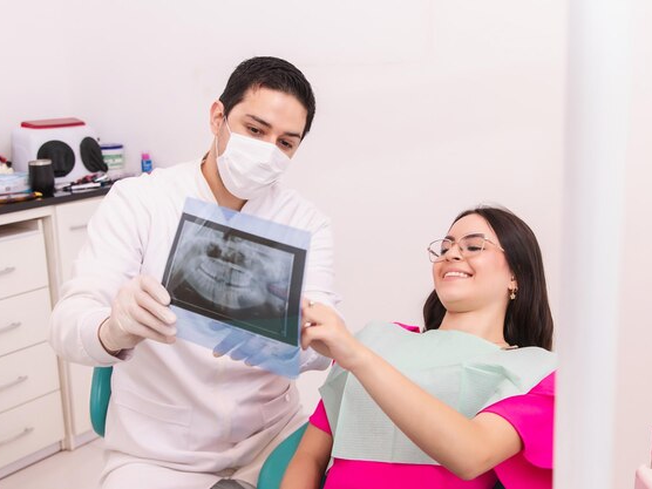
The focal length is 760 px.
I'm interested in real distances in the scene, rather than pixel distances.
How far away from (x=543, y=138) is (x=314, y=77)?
32.7 inches

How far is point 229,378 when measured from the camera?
1641mm

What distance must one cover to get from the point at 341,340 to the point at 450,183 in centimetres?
126

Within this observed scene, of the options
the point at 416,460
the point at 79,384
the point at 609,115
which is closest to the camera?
the point at 609,115

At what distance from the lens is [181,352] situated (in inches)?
63.4

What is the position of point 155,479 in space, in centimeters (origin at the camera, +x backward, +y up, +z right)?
(-152, -47, -34)

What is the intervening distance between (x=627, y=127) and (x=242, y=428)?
1262 millimetres

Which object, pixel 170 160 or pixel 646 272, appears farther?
pixel 170 160

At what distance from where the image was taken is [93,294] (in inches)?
57.7

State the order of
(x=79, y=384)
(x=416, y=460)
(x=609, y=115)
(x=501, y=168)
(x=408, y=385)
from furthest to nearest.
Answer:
(x=79, y=384), (x=501, y=168), (x=416, y=460), (x=408, y=385), (x=609, y=115)

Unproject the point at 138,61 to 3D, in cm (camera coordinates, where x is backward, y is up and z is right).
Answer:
(-303, 73, -74)

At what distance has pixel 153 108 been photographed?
3026mm

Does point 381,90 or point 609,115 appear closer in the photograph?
point 609,115

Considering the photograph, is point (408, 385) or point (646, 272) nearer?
point (408, 385)

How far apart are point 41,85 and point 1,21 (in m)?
0.29

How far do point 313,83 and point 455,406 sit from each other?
4.88 ft

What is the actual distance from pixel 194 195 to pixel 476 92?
96cm

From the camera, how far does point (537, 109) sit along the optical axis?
2.10m

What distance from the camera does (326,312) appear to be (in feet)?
3.80

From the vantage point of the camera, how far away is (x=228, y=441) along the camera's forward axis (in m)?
1.64

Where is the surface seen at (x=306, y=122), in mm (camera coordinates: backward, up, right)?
(-1715, 275, -44)

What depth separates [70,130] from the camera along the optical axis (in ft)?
9.76

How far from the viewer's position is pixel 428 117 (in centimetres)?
231
